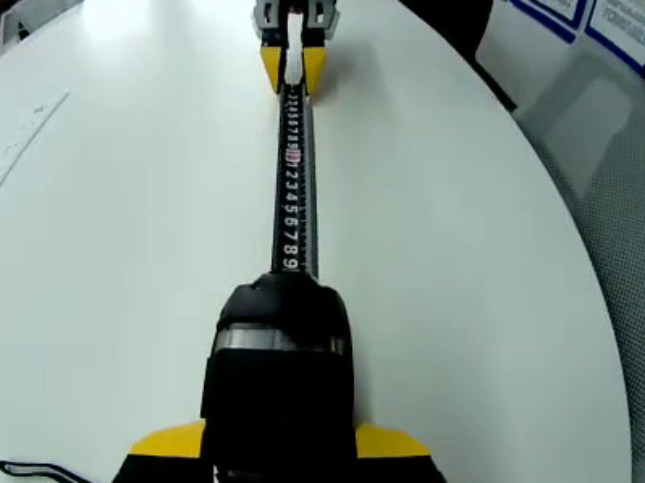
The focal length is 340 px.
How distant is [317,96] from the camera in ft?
1.065

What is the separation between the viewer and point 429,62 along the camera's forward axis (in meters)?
0.418

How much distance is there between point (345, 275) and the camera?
0.203 meters

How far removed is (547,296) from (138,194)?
0.314 m

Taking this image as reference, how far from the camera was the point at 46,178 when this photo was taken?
24.0 cm

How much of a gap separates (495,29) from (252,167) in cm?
254.1

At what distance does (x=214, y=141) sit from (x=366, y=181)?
0.431ft

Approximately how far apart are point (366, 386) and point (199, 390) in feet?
0.284

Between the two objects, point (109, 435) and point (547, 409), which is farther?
point (547, 409)

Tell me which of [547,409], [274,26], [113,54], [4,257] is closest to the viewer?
[547,409]

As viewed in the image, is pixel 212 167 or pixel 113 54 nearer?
pixel 212 167

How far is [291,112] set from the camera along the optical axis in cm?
29.3

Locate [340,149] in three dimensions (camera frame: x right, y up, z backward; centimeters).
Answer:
(1.5, 7.6, -27.4)

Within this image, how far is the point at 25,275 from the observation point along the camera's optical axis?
0.591 feet

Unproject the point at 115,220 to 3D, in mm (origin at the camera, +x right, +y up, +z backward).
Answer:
(-149, 18, -215)

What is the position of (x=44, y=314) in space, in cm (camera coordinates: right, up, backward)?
(-18.2, -4.5, -16.6)

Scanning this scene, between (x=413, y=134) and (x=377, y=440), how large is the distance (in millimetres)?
271

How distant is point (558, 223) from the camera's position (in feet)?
0.832

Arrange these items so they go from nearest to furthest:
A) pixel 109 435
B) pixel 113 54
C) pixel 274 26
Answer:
pixel 109 435, pixel 274 26, pixel 113 54

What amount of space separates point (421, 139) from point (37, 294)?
335mm

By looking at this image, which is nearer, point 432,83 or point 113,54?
point 432,83

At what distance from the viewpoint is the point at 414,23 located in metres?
0.546

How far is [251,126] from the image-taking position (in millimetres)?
286
